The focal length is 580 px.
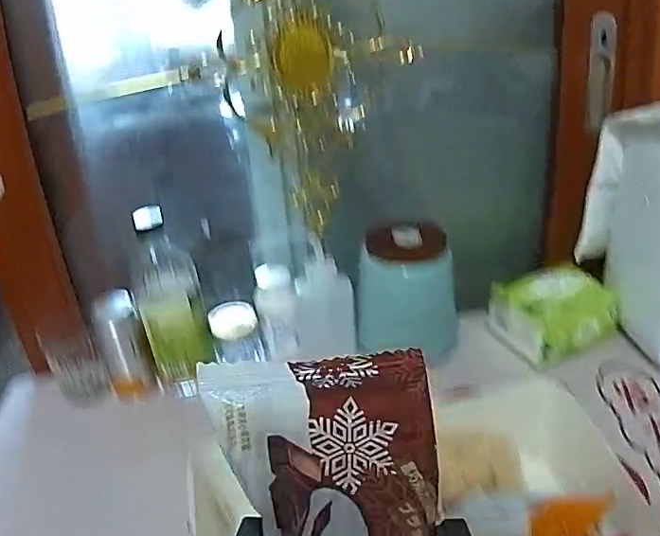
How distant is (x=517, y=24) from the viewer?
607 millimetres

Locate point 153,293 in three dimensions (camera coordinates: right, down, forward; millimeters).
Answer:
(-183, 22, 590)

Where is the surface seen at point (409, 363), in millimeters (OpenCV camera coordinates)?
(18, 22, 133)

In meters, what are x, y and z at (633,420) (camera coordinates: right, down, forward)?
(0.315, 0.146, 0.531)

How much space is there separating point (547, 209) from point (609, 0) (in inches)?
11.29

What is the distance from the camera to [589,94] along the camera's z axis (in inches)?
25.14

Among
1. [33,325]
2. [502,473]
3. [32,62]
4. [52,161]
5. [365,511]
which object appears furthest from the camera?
[33,325]

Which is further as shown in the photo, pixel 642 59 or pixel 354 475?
pixel 642 59

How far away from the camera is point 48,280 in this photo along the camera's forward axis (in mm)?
631

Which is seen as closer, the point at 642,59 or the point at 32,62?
the point at 32,62

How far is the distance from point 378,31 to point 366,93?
0.233ft

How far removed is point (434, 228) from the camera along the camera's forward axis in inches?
24.75

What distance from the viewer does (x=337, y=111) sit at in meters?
0.624

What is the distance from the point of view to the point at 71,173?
0.606 m

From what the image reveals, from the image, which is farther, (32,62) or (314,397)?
(32,62)

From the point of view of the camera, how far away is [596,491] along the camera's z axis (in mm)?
405

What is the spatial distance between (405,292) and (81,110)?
15.68 inches

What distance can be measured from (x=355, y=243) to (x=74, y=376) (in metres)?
0.366

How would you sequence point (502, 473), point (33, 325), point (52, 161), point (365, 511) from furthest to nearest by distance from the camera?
point (33, 325), point (52, 161), point (502, 473), point (365, 511)

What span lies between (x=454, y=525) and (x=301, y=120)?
0.561 m

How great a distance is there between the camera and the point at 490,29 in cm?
60.8

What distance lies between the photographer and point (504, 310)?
648 mm

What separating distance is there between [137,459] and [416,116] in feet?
1.558
